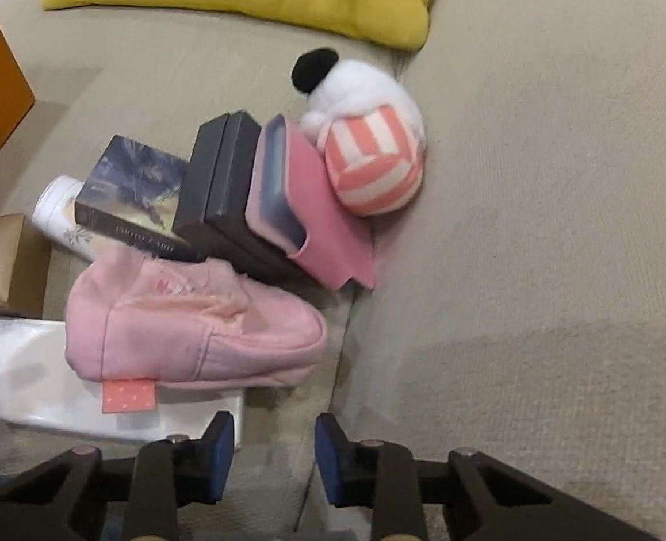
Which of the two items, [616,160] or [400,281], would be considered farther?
[400,281]

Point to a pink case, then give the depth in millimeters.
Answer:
(313, 210), 226 millimeters

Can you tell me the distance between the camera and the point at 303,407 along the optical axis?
244 mm

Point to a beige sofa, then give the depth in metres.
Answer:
(543, 221), 0.151 metres

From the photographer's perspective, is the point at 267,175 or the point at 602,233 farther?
the point at 267,175

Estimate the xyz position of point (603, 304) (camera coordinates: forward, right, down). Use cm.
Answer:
(11.3, 8.3, 0.8)

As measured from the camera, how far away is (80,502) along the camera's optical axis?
58 millimetres

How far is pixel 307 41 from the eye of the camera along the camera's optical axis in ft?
1.261

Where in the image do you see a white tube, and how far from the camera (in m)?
[57,212], 0.224 m

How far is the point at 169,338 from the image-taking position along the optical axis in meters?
0.173

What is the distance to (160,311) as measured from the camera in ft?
0.580

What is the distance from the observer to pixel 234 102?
32.9cm

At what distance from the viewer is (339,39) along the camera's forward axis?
0.395 meters

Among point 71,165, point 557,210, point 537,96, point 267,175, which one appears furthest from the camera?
point 71,165

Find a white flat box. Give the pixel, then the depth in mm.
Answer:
(19, 376), 182 mm

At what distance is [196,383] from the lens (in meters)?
0.184

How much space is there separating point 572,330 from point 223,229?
16.0cm

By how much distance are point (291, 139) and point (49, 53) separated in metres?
0.323

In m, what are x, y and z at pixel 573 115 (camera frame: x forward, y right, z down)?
(0.156, 0.104, -0.068)

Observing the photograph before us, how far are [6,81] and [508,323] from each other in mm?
375

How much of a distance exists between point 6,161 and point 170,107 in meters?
0.144
